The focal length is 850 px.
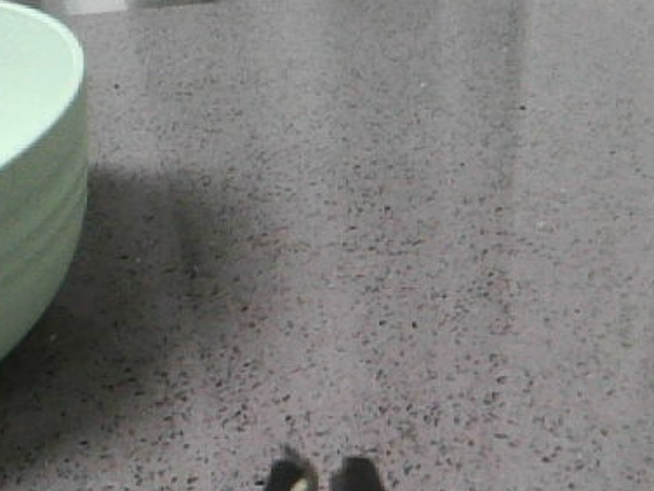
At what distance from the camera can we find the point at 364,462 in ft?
0.365

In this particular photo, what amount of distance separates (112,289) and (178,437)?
0.288ft

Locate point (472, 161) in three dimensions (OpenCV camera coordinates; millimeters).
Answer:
(67, -38, 394)

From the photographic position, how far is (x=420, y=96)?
455mm

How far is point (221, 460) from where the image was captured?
0.254 m

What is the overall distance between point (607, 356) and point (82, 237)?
0.217 m

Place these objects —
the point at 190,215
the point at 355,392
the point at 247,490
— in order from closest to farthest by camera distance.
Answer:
the point at 247,490 < the point at 355,392 < the point at 190,215

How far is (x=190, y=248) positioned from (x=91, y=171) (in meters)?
0.090

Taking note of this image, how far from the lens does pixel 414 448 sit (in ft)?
0.831

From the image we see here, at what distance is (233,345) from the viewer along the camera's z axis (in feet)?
0.979

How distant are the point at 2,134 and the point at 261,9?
0.283 meters

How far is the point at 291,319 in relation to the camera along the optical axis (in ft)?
1.011

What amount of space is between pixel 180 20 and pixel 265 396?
372 mm

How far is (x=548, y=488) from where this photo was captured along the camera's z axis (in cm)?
23.9

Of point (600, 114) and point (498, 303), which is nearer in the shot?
point (498, 303)

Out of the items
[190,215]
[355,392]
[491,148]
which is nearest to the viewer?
[355,392]

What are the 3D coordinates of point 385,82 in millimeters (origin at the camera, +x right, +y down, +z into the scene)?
(32, -89, 473)

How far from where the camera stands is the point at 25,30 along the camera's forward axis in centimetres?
31.2

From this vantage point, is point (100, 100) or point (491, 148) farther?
point (100, 100)

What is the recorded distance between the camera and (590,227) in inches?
13.51

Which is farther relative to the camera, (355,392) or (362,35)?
(362,35)

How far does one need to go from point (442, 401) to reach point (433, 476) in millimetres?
31

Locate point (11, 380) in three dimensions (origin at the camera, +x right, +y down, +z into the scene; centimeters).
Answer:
(-10.9, 4.6, 29.1)
